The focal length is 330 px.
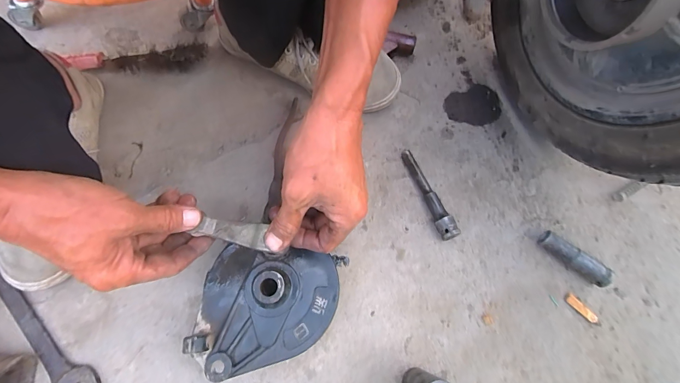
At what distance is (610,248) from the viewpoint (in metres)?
0.393

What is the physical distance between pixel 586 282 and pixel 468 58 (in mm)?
345

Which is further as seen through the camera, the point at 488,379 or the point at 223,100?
the point at 223,100

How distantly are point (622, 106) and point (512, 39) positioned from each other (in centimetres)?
16.7

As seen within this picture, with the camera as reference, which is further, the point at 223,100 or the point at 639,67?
the point at 223,100

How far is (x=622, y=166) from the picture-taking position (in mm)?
321

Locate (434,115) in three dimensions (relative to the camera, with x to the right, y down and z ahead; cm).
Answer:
(13.2, -10.5, 45.4)

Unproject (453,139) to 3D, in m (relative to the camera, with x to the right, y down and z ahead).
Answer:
(0.152, -0.069, 0.437)

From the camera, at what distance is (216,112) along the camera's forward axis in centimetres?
44.8

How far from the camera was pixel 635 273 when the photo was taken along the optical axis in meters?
0.384

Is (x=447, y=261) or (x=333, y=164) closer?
(x=333, y=164)

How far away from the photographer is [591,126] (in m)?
0.348

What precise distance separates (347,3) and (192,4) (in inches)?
12.14

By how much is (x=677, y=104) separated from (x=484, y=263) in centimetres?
22.2

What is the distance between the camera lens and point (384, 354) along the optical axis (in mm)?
339

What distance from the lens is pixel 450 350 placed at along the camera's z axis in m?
0.342

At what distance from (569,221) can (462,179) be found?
0.138 m

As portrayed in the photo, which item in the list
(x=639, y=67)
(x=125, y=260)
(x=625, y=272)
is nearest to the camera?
(x=125, y=260)

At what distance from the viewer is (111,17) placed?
485 mm

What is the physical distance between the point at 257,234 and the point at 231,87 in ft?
0.850

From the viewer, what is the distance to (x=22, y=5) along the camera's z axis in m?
0.437

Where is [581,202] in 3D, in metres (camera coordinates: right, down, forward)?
(0.306, 0.014, 0.414)

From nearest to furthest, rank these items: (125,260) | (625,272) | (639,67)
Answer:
(125,260) < (639,67) < (625,272)
